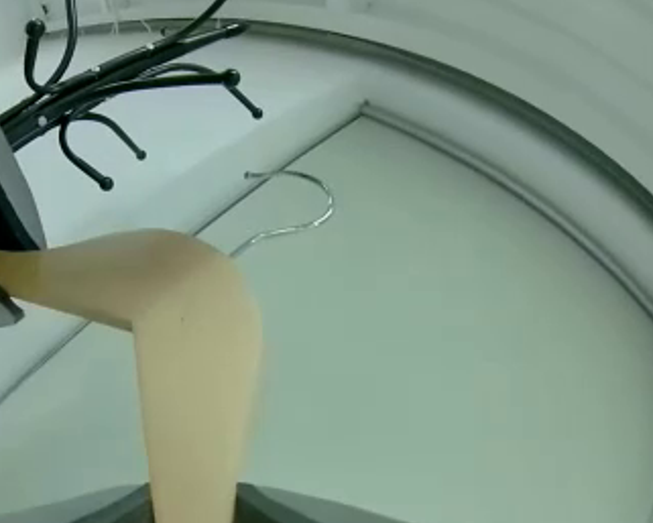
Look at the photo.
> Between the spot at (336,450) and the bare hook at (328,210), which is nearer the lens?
the spot at (336,450)
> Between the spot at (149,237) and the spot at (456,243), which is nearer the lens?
the spot at (149,237)
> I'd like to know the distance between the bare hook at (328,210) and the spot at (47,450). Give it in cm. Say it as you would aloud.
ninety-three centimetres
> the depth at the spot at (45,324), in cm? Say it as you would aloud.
forty-seven centimetres
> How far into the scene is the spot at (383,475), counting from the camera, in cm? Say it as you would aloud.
fifty-one centimetres
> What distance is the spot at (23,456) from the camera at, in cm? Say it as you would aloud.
thirty-three centimetres
